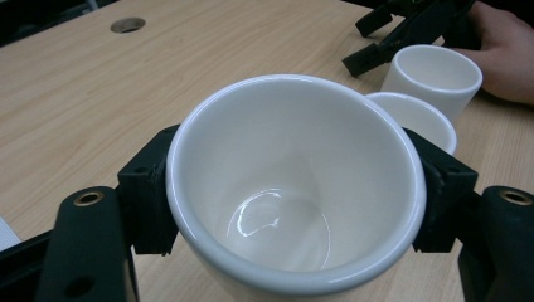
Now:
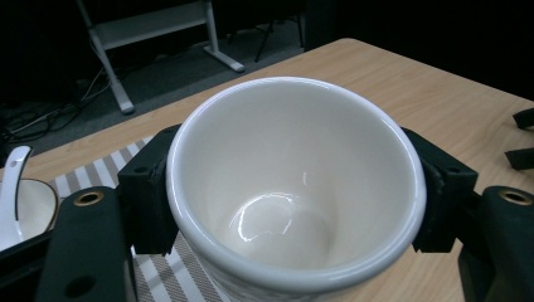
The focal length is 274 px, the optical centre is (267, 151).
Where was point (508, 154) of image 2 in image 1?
[345, 61]
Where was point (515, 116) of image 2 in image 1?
[357, 24]
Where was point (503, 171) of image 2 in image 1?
[343, 80]
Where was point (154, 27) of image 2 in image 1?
out of view
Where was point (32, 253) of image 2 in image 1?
on the gripper
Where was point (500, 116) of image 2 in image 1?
[348, 28]
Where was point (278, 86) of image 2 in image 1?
moved
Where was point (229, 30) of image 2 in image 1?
out of view
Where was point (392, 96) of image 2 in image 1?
[243, 21]
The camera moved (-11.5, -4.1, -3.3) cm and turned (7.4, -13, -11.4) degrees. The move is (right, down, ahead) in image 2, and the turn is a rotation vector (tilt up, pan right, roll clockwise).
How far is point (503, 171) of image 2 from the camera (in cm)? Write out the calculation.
Same point in image 1: (343, 80)
Lens distortion: small
With the camera's turn undone = (343, 80) rotated by (-7.4, 13, 11.4) degrees = (423, 135)
Disparity in x = 423 - 503 = -80 px
Pixels from centre = 423 - 267 = 156 px
Depth = (focal length × move right - pixels from centre × move ahead) / disparity = (274 × (-11.5) - 156 × (-3.3)) / (-80) = (-3151 - (-514.8)) / (-80) = -2636.2 / (-80) = 33.0 cm
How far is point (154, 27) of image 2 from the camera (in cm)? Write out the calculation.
Same point in image 1: out of view, so can't triangulate
Depth by eye ≈ 184.0 cm
